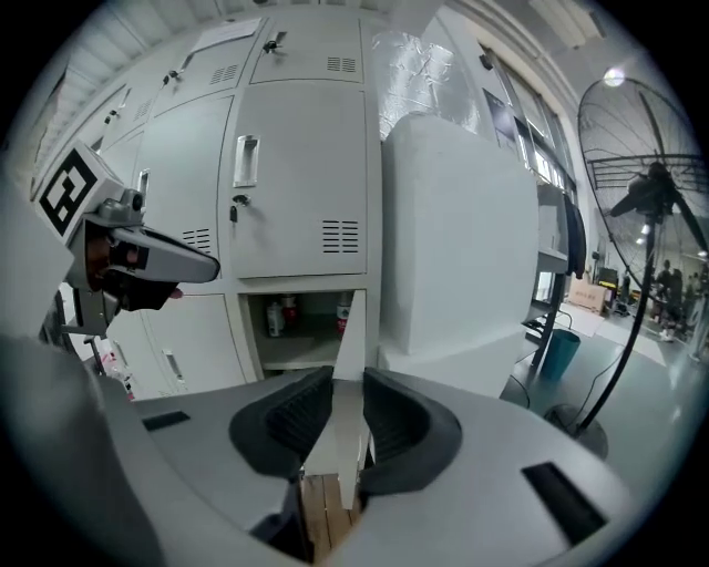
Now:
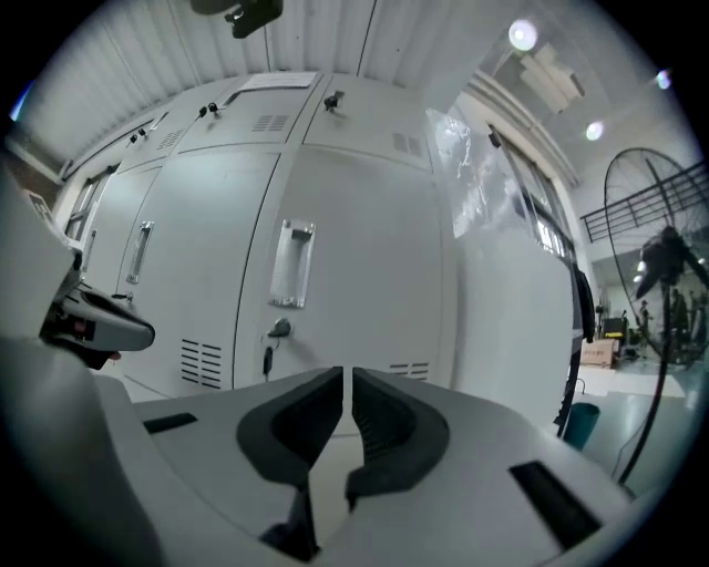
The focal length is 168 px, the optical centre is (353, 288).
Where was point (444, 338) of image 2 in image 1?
[370, 207]
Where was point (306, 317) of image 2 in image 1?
[260, 194]
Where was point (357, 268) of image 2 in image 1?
[291, 158]
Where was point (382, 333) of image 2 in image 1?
[313, 200]
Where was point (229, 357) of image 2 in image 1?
[213, 235]
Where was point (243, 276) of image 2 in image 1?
[217, 180]
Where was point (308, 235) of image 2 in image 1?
[255, 141]
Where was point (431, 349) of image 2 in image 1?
[357, 214]
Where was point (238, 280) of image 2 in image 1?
[215, 184]
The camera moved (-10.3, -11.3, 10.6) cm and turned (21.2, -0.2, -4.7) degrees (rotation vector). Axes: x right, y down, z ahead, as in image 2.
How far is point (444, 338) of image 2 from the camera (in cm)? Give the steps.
In image 1: (370, 207)
Lens distortion: too large to triangulate
Depth ≈ 24.7 cm
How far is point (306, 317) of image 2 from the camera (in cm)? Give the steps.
In image 1: (260, 194)
Lens distortion: too large to triangulate
Depth ≈ 19.9 cm
